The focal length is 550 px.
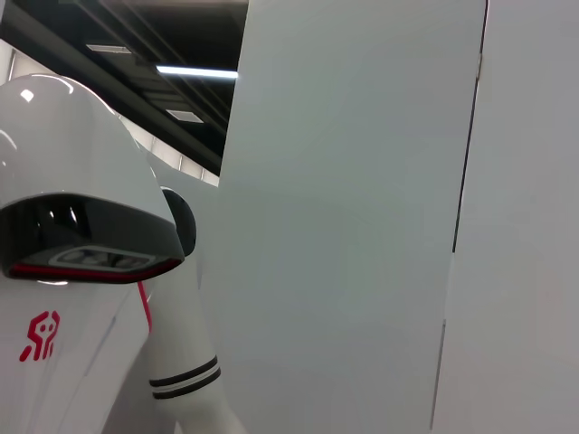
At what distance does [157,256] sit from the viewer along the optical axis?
339mm

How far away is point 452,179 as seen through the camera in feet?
2.720

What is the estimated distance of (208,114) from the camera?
5.220 meters

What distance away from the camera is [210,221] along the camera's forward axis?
2.896 feet

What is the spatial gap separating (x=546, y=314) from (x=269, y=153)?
475 millimetres

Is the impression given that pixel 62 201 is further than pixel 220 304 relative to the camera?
No

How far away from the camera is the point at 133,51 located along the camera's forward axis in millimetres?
4309

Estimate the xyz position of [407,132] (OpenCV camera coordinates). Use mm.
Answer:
(173, -133, 850)

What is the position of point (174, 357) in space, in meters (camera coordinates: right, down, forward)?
(-0.115, 0.132, 0.520)

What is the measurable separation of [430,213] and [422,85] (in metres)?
0.202

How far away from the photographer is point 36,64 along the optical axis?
13.184ft

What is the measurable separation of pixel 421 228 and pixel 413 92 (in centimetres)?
21.3

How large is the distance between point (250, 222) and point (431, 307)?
30.5 cm

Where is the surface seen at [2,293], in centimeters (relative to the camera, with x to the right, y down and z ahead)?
(-15.1, 3.9, 28.5)

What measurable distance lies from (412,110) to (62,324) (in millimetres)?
652

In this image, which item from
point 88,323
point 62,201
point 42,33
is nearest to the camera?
point 62,201

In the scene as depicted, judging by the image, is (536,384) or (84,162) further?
(536,384)

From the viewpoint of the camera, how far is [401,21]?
87.6 centimetres

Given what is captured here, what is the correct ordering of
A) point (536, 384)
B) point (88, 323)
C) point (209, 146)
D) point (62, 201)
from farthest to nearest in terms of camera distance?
point (209, 146) > point (536, 384) > point (88, 323) > point (62, 201)

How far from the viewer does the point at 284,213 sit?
864 millimetres

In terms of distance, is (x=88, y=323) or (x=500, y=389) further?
(x=500, y=389)

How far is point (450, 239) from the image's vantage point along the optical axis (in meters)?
0.818

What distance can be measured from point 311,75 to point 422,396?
52.1 cm
